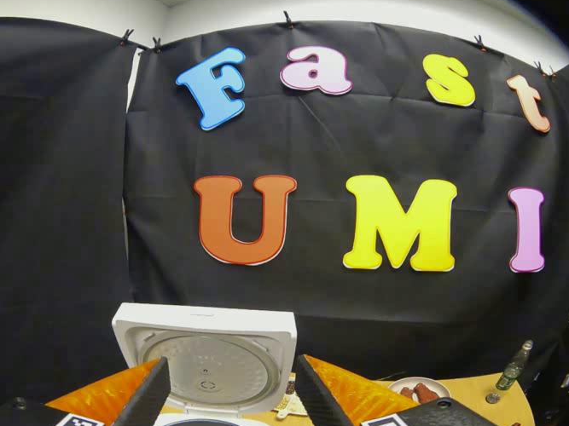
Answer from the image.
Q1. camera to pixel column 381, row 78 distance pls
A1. 0.700 m

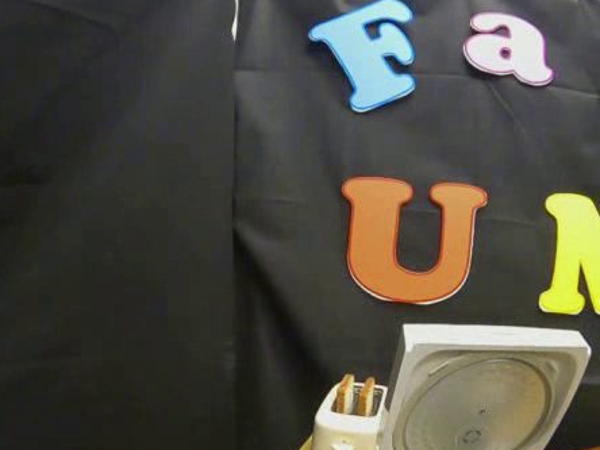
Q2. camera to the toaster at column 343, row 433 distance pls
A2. 0.579 m

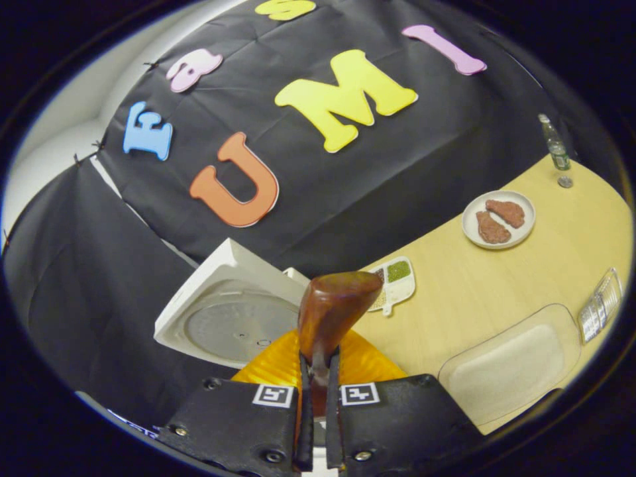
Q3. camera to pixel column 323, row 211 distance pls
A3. 0.684 m

